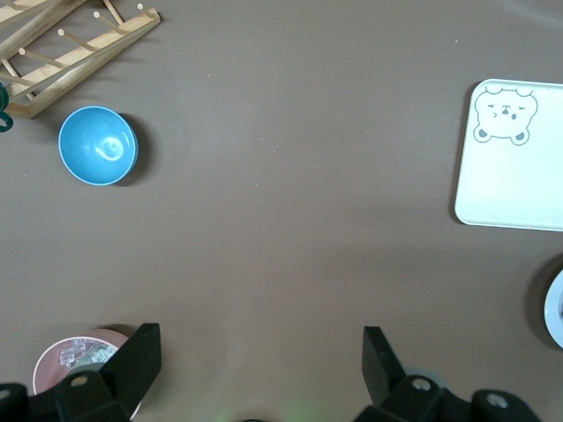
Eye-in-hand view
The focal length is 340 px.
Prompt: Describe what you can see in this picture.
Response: A grey-brown surface seen from above holds a wooden rack with pegs, a blue bowl, a pink bowl with something clear and crinkly in it, a white tray with a bear drawing, and a partly visible round white item, with black gripper fingers at the bottom edge.

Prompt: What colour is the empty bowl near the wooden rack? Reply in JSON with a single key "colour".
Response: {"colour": "blue"}

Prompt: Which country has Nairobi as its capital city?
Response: Kenya

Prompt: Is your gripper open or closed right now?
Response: It's open.

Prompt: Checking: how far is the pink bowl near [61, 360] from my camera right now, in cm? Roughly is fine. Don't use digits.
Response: Sixty-six centimetres

